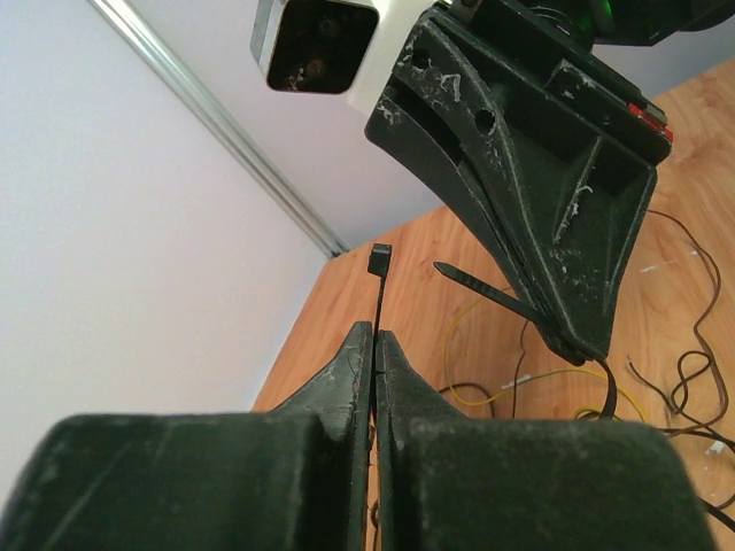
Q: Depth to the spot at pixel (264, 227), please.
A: From the lens, the spot at pixel (264, 227) is about 81.6 cm away.
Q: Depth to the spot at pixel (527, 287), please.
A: From the lens, the spot at pixel (527, 287) is about 14.0 cm away.
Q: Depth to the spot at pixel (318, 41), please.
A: From the lens, the spot at pixel (318, 41) is about 17.9 cm away.
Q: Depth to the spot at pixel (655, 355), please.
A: From the lens, the spot at pixel (655, 355) is about 31.0 cm away.
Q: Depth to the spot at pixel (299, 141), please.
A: From the lens, the spot at pixel (299, 141) is about 79.4 cm away.
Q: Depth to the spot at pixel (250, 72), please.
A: From the lens, the spot at pixel (250, 72) is about 73.5 cm away.
